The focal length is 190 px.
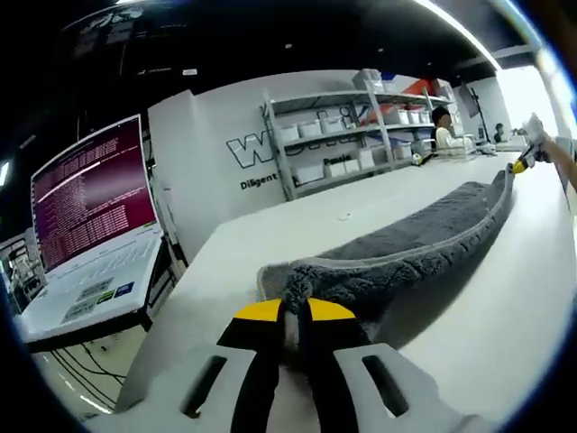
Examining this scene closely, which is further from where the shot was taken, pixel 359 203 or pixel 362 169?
pixel 362 169

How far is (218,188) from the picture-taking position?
8.243ft

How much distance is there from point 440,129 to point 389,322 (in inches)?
61.75

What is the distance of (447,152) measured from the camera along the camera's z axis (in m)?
1.000

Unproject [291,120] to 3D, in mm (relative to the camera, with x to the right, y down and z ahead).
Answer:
(-14, -1459, 2665)

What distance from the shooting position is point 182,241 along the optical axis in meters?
2.399

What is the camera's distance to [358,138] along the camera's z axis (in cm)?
292.5

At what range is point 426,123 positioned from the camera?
2.592 meters

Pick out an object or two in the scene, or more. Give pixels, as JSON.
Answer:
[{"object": "laptop", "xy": [90, 234]}]

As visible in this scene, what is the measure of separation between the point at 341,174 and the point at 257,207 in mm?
1266

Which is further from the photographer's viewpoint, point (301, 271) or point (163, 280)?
point (163, 280)

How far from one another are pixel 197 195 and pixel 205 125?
3.360 ft

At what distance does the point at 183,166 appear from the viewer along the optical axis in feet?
7.529

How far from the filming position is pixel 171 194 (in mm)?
2261

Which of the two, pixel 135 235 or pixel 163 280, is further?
pixel 163 280

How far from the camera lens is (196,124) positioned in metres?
2.312

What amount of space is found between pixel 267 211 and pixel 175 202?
1.956 m

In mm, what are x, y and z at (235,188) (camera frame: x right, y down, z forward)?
(-806, -384, 2614)
